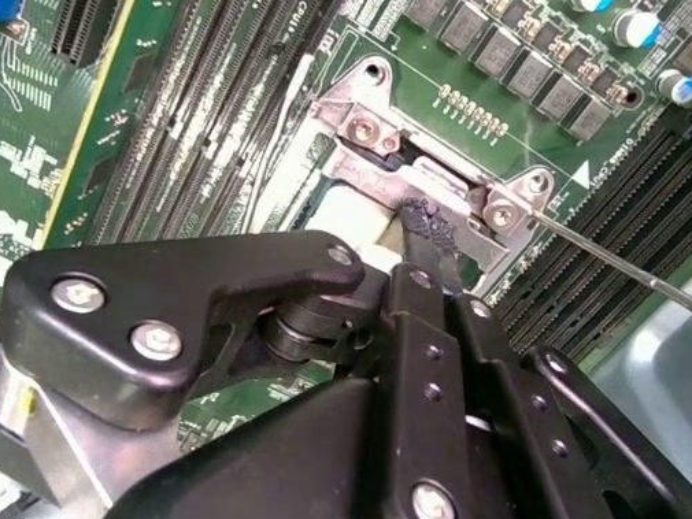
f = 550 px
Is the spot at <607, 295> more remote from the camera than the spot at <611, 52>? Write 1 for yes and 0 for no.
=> 1
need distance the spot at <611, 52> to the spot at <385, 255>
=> It comes to 0.079 m.
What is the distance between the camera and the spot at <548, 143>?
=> The depth is 0.150 m.
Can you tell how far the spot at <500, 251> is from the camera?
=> I'd say 0.158 m.
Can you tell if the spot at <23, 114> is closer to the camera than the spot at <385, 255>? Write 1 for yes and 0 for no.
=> 0
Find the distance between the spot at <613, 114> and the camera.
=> 0.145 m from the camera.
